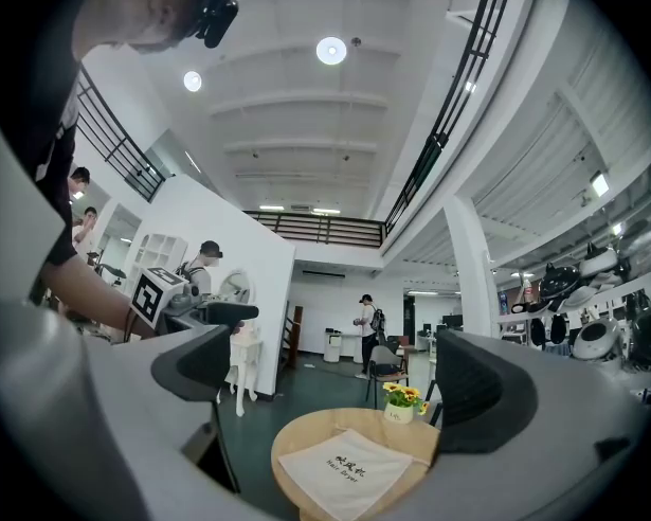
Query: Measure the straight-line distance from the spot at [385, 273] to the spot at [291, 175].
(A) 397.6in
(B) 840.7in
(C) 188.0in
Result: (C)
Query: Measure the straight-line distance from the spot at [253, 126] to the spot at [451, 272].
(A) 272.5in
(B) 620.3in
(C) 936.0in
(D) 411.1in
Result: (A)
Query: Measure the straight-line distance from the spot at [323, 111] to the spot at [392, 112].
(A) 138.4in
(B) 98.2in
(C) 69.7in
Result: (C)
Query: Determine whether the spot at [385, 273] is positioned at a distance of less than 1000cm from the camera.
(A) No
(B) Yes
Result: (B)
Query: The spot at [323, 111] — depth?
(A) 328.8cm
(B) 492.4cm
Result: (A)
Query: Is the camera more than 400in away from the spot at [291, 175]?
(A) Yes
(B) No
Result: (B)
